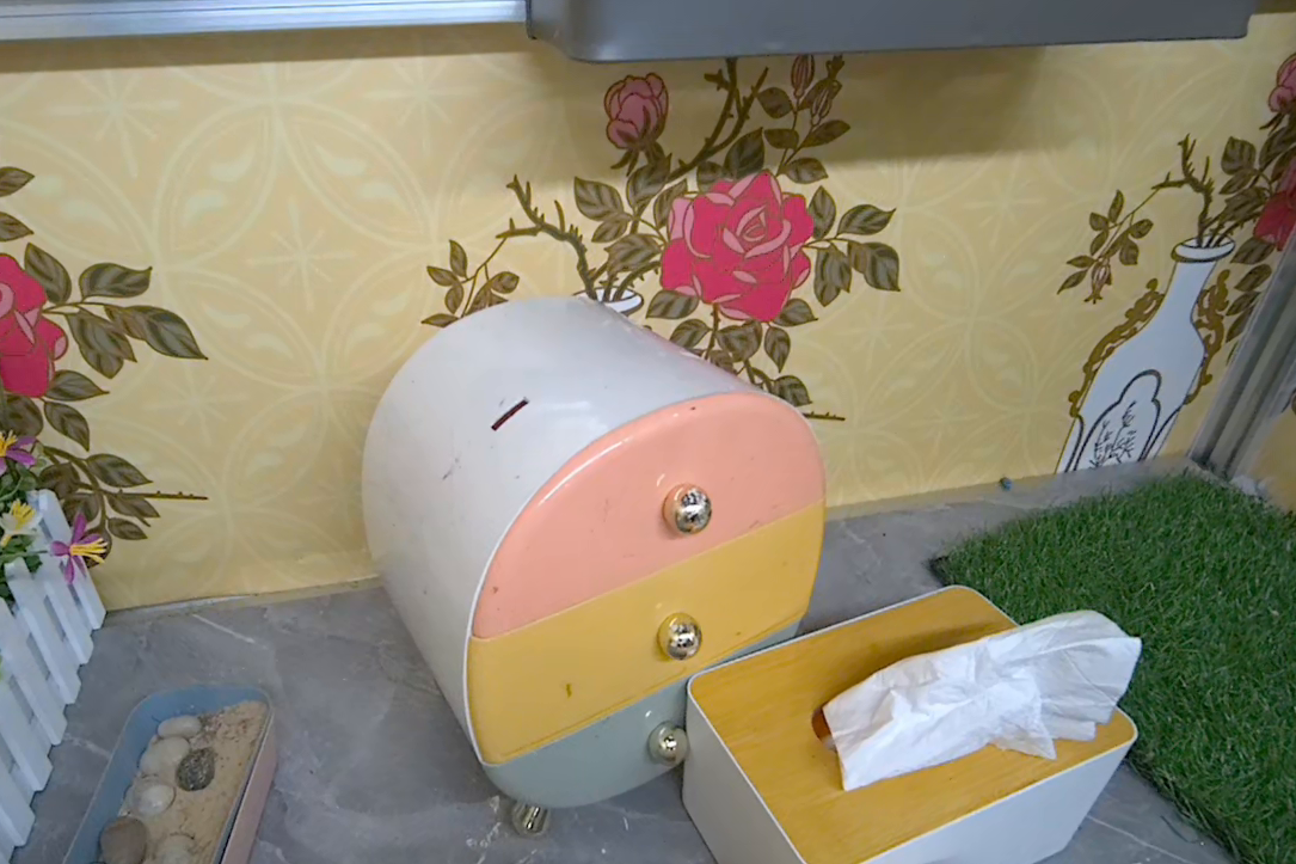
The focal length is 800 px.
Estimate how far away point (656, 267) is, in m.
0.61
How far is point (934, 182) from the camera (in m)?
0.63
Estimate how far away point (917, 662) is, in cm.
39.5
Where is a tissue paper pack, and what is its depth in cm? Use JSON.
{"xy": [1031, 685], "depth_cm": 37.7}
